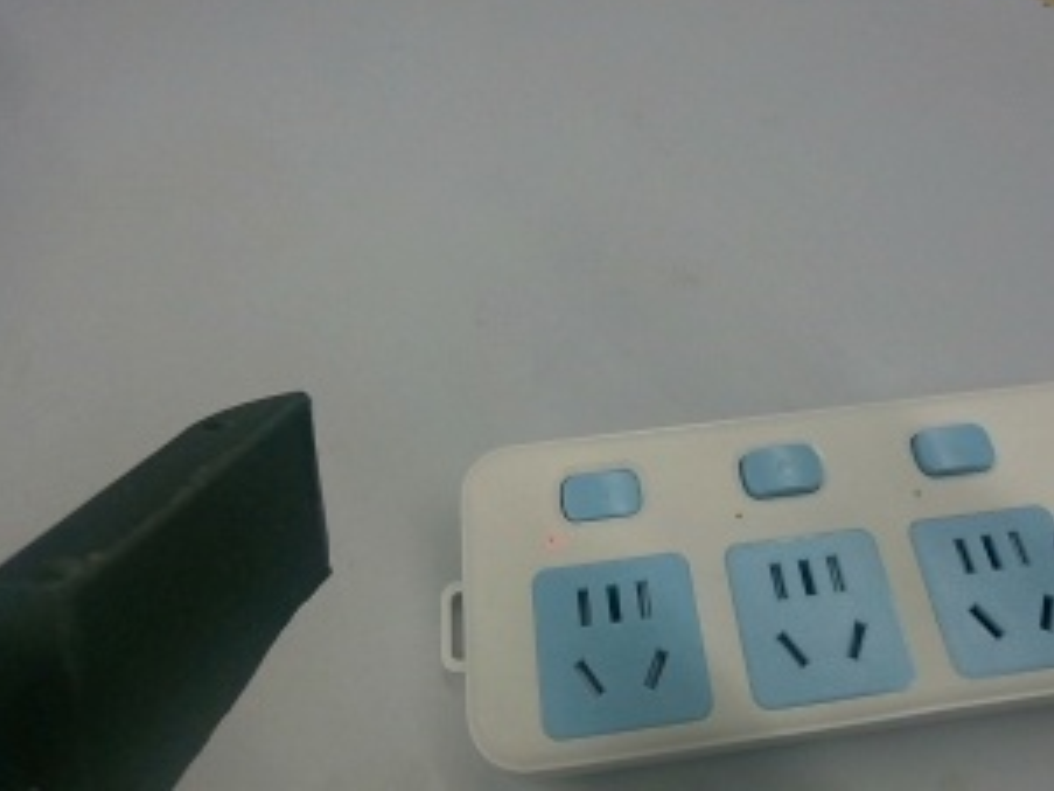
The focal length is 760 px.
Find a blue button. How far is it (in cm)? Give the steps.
Location: (779, 467)
Edge pixels: (744, 476), (820, 465)
Span in pixels = sqrt((820 - 744)^2 + (476 - 465)^2) = 77 px
Actual span: about 1.8 cm
Distance from the camera = focal length * actual span / span in pixels = 760 * 1.8 / 77 = 17.8 cm
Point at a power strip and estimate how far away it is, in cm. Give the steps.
Location: (765, 579)
Edge pixels: (770, 416), (816, 731)
Span in pixels = sqrt((816 - 770)^2 + (731 - 416)^2) = 318 px
Actual span: about 6.9 cm
Distance from the camera = focal length * actual span / span in pixels = 760 * 6.9 / 318 = 16.5 cm
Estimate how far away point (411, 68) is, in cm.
30.1
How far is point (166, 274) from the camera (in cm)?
24.6
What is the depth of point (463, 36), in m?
0.312
